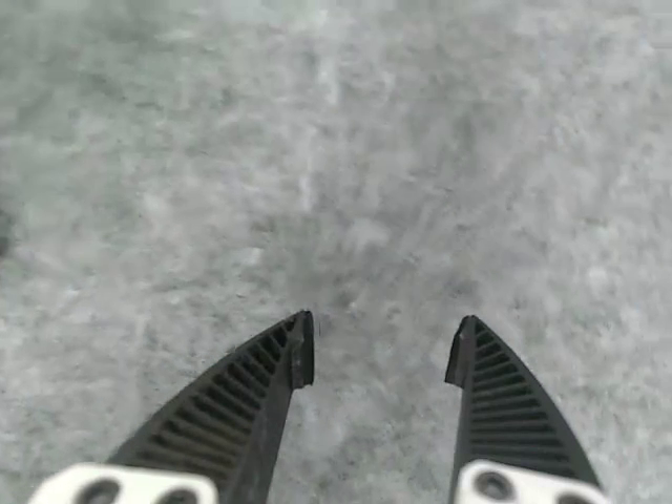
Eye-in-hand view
Say how far the spot at 629,279 is from the grey carpet at 420,158. A rough figure will do. Answer: roughly 0.08 meters
i need the depth for the grey carpet at 420,158
A rough figure will do. Answer: roughly 0.15 meters
For the spot at 56,373 and the spot at 629,279, whose distance to the camera is larger? Answer: the spot at 629,279
